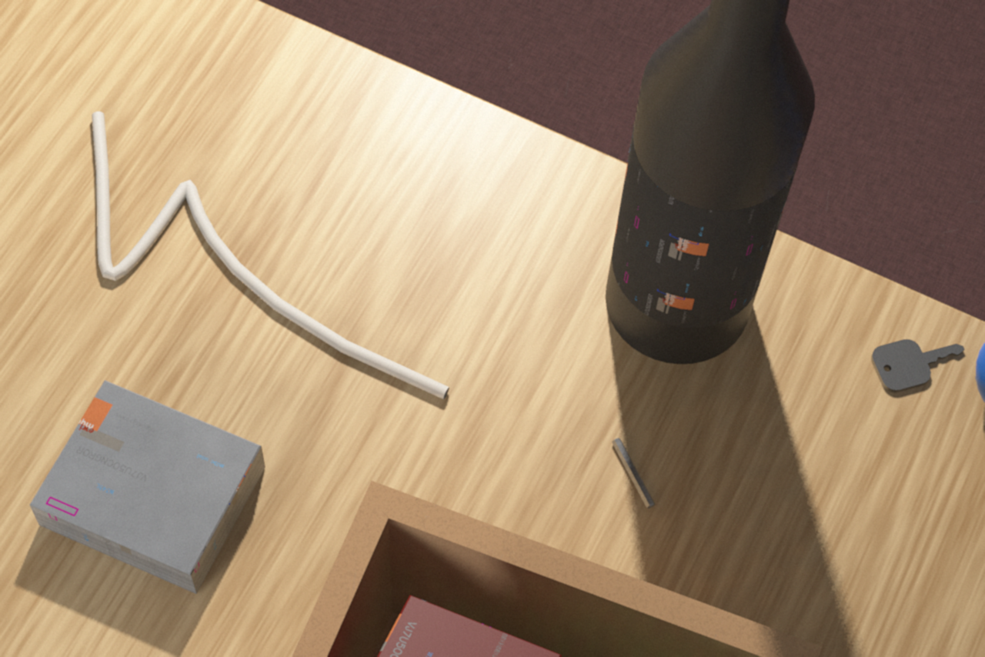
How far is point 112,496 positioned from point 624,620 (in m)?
0.260

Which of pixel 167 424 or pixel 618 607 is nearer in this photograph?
pixel 618 607

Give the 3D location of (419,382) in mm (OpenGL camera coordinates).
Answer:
(-37, -27, -957)

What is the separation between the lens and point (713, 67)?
30.85 inches

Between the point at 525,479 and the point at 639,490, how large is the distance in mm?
57

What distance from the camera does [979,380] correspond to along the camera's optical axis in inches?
37.15

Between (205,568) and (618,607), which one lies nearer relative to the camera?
(618,607)

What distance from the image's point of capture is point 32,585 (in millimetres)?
907

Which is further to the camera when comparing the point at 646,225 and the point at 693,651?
the point at 646,225

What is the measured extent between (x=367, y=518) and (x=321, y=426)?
0.518 feet

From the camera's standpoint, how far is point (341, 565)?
789mm

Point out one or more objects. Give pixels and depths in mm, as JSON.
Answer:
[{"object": "key", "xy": [907, 363], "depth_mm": 975}]

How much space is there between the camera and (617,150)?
6.965 ft

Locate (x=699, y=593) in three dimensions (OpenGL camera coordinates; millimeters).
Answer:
(100, -128, -916)

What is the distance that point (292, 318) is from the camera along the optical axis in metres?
0.973

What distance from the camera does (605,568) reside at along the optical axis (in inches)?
31.20

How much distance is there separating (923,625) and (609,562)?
0.501 feet

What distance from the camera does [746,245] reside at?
2.873 feet
